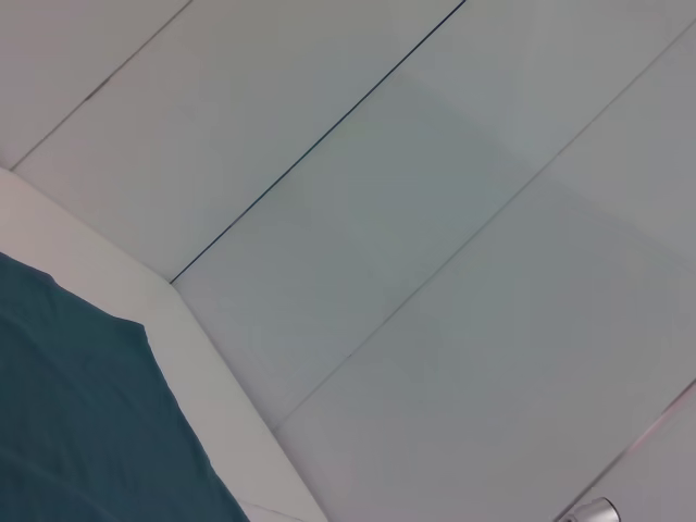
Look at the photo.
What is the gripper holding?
Nothing that can be seen

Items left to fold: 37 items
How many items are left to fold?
There are 37 items left to fold.

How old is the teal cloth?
Can't tell from the photo

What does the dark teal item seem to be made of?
Fabric

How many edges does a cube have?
Twelve edges

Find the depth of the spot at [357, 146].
123.4 cm.

